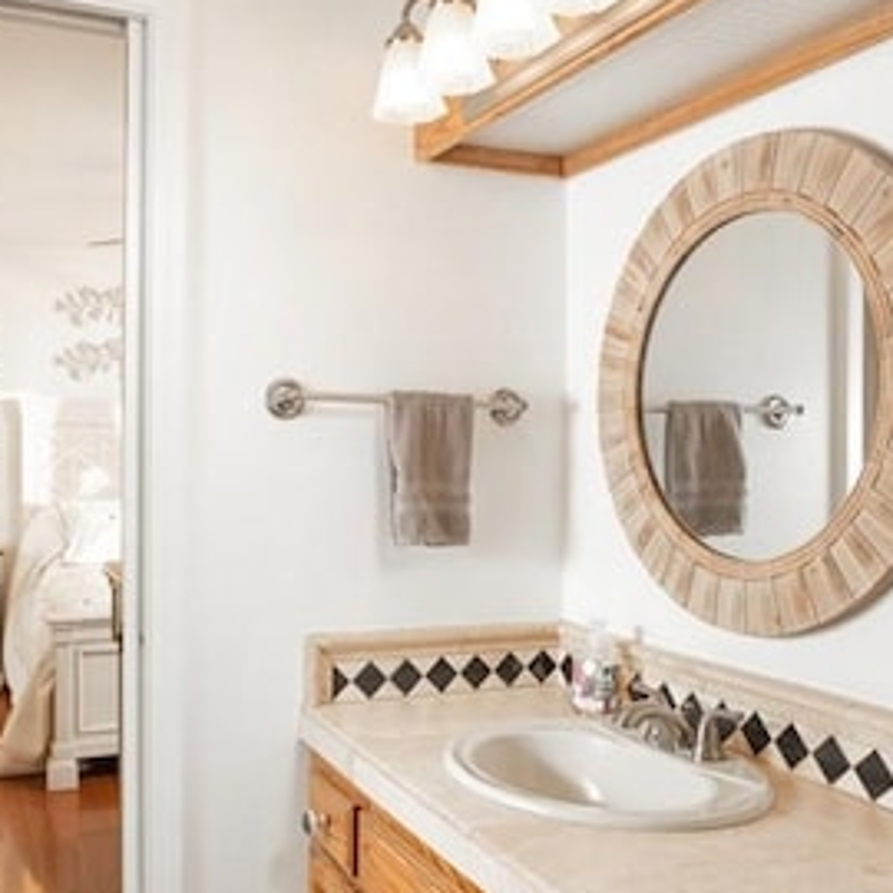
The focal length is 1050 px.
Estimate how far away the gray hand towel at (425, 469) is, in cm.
201.8
